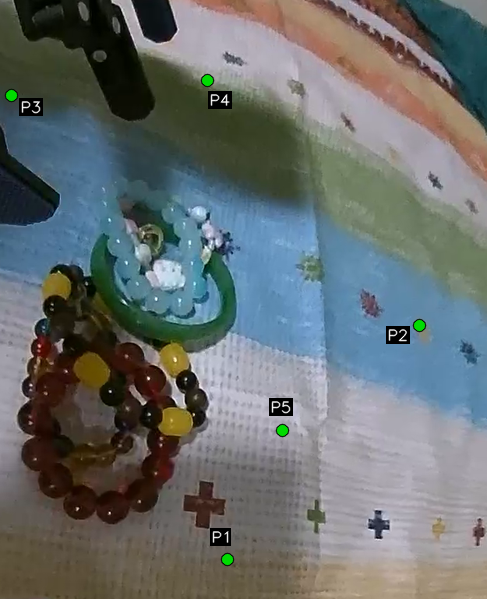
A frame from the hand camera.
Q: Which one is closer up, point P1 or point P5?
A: Point P1
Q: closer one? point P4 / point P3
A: Point P3
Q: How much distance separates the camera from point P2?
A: 338 mm
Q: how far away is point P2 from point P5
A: 163 mm
